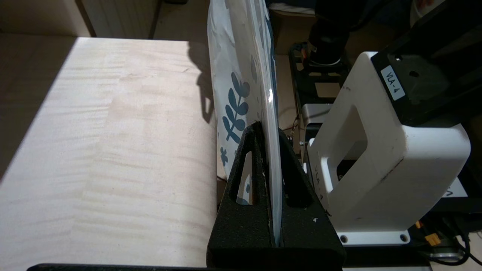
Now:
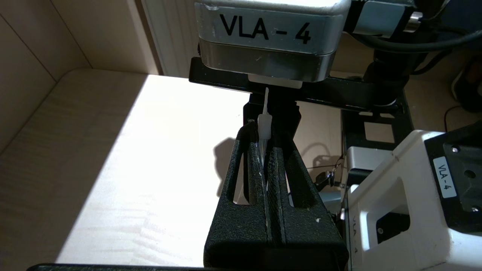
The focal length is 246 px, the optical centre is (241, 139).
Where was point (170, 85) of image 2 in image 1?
[105, 46]
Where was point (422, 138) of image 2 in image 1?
[368, 56]
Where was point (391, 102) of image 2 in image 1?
[337, 61]
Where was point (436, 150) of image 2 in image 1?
[382, 62]
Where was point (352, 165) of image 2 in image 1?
[308, 121]
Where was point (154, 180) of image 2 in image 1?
[94, 141]
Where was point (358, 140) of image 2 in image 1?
[311, 98]
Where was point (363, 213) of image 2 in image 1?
[324, 160]
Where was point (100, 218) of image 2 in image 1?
[27, 189]
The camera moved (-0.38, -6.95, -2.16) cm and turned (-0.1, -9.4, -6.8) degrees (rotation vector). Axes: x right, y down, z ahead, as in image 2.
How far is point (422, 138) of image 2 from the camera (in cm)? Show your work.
In image 1: (368, 56)
Lens distortion: small
With the camera's turn undone = (368, 56) rotated by (0.1, 9.4, 6.8) degrees = (435, 66)
Disparity in y = 66 − 138 = -72 px
Pixels from centre = 66 − 139 = -73 px
Depth = (focal length × move down − pixels from centre × move ahead) ÷ disparity = (246 × (-6.95) − (-73) × (-2.16)) ÷ (-72) = (-1709.7 − 157.68) ÷ (-72) = -1867.38 ÷ (-72) = 25.9 cm
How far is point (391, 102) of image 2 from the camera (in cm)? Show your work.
In image 1: (337, 61)
Lens distortion: small
With the camera's turn undone = (337, 61) rotated by (0.1, 9.4, 6.8) degrees = (397, 69)
Disparity in y = 69 − 102 = -33 px
Pixels from centre = 69 − 139 = -70 px
Depth = (focal length × move down − pixels from centre × move ahead) ÷ disparity = (246 × (-6.95) − (-70) × (-2.16)) ÷ (-33) = (-1709.7 − 151.2) ÷ (-33) = -1860.9 ÷ (-33) = 56.4 cm
